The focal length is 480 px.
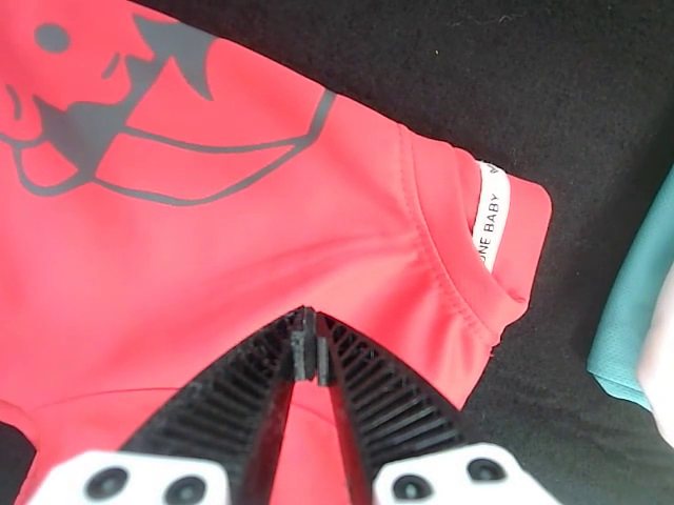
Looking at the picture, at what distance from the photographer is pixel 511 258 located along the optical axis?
0.553 ft

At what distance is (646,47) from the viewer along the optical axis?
0.185 metres

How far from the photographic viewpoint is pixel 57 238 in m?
0.167

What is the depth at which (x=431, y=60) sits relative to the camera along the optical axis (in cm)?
18.0

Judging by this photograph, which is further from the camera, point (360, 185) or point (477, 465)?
point (360, 185)

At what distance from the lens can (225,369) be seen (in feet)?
0.338

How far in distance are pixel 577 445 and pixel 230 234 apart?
0.561ft

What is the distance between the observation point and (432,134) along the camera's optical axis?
0.601 feet

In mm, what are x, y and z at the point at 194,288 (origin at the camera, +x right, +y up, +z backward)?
(-49, -16, -171)

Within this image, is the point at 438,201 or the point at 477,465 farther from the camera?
the point at 438,201

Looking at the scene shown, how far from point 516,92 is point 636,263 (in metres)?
0.081

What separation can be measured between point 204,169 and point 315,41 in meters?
0.062

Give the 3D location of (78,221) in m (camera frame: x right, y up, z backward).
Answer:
(-0.088, 0.008, -0.167)

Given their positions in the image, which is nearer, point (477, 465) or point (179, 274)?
point (477, 465)

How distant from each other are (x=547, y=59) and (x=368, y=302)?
115 mm

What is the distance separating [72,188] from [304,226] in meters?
0.081

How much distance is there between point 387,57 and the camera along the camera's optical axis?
7.01 inches

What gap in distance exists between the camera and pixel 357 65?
17.8 cm

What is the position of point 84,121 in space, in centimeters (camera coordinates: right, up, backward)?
(-8.3, 4.2, -16.3)

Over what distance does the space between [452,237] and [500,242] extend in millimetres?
17

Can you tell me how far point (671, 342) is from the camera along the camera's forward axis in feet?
0.520
